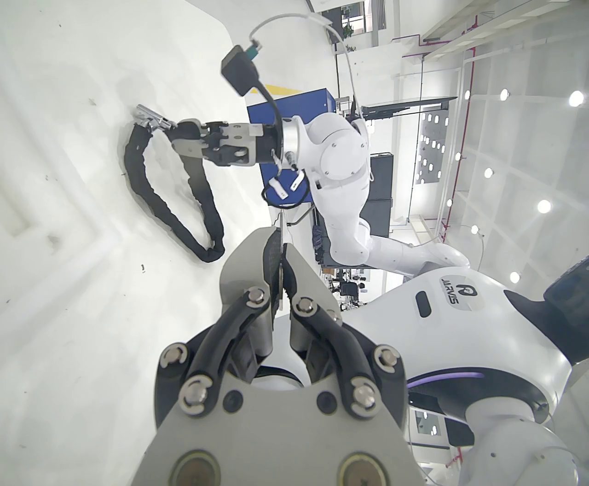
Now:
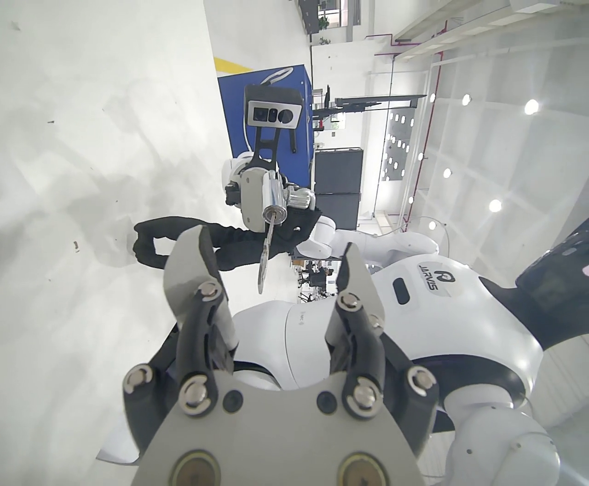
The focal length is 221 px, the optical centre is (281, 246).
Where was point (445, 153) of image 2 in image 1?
[485, 152]
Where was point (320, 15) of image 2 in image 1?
[344, 24]
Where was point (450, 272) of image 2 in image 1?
[472, 286]
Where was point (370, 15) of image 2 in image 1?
[395, 18]
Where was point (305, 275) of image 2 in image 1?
[336, 284]
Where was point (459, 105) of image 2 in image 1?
[497, 101]
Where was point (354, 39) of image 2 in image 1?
[380, 44]
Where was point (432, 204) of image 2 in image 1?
[474, 206]
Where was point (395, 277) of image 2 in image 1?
[418, 290]
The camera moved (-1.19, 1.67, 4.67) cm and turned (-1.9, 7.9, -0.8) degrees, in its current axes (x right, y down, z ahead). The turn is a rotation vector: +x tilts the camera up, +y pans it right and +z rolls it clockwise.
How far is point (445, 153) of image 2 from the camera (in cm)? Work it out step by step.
Match in image 1: (485, 152)
Lens distortion: too large to triangulate
Depth by eye ≈ 542.3 cm
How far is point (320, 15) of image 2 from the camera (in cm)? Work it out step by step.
Match in image 1: (344, 24)
Lens distortion: too large to triangulate
Depth by eye ≈ 509.0 cm
